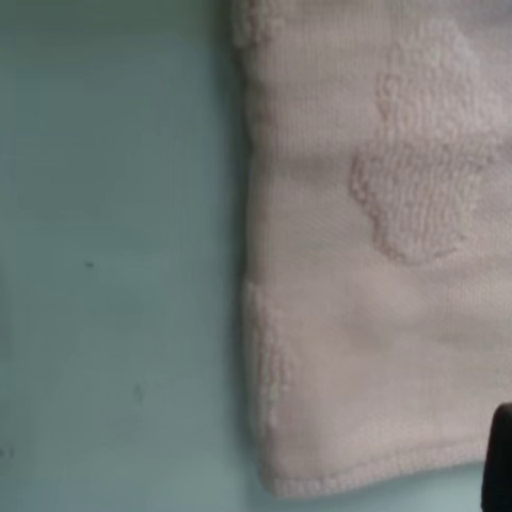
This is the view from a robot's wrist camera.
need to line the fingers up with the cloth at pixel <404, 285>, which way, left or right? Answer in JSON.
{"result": "right"}
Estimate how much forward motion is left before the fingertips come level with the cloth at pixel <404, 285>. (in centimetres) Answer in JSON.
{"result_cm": 3.3}
